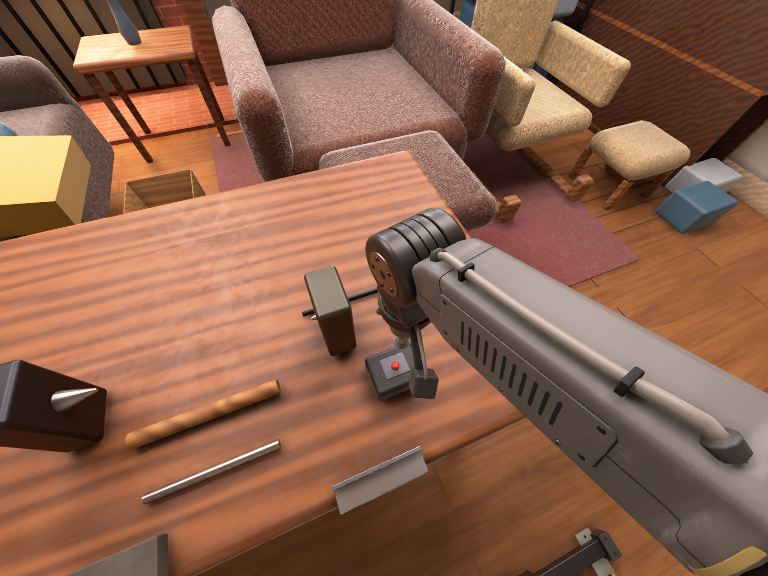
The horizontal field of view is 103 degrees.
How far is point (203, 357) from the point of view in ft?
2.087

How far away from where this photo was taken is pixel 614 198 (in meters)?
1.881

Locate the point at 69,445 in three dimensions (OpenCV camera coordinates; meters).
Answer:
(-0.528, 0.265, 0.513)

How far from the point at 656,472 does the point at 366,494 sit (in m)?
0.488

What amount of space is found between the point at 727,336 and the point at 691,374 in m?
2.090

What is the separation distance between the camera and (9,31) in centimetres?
199.1

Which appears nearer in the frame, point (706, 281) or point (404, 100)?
point (404, 100)

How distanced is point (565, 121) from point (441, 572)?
2122mm

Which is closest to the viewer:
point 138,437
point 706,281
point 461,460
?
point 138,437

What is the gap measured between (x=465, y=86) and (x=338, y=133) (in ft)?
2.039

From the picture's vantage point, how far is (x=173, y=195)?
1.709 m

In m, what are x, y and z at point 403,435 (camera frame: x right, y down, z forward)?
(0.036, 0.273, 0.566)

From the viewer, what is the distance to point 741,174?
201.5cm

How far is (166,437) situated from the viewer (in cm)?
55.6

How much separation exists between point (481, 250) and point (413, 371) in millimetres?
149

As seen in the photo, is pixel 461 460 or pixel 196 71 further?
pixel 196 71

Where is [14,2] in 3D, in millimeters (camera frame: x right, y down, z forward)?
(-2308, -1784, 1909)

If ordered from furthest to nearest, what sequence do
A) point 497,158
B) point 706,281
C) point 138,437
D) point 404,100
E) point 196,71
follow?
1. point 497,158
2. point 196,71
3. point 706,281
4. point 404,100
5. point 138,437

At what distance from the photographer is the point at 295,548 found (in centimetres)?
104.4

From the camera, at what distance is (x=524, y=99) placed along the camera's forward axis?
141.9cm

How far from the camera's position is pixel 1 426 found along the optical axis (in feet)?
1.319

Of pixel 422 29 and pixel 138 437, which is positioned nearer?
pixel 138 437

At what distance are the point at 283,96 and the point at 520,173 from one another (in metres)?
1.576
